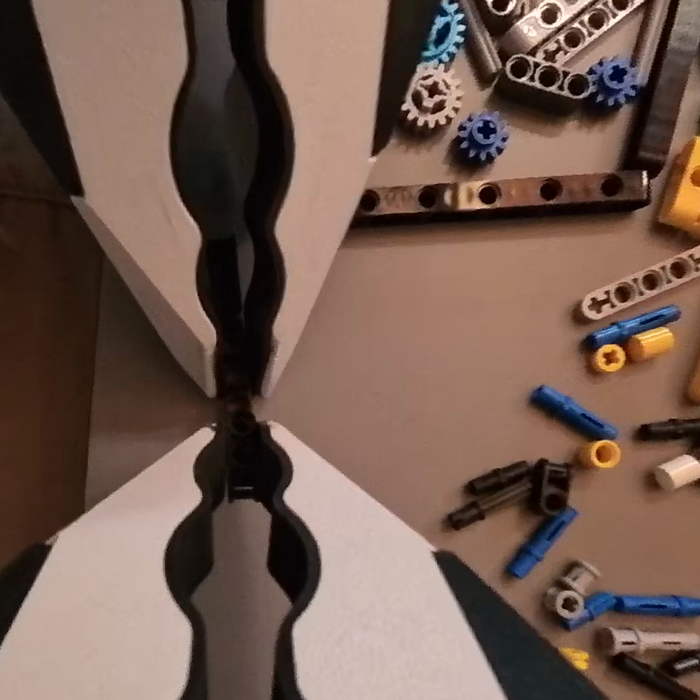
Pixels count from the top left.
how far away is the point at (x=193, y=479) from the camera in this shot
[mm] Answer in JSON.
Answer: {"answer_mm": 104}
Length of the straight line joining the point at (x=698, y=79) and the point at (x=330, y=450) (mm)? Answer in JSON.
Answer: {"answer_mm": 144}
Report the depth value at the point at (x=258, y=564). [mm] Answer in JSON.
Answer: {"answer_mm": 165}
